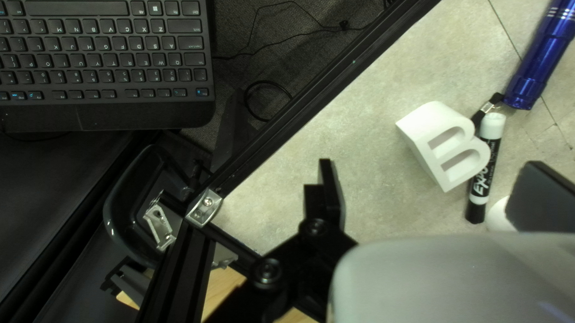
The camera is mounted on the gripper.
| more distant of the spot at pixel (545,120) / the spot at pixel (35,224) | the spot at pixel (35,224) |
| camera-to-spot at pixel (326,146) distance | 29.5 centimeters |
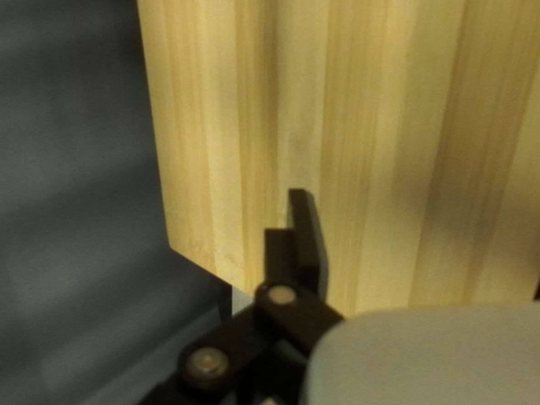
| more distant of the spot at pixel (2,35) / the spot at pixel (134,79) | the spot at pixel (134,79) |
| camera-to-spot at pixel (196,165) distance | 25.0 centimeters |
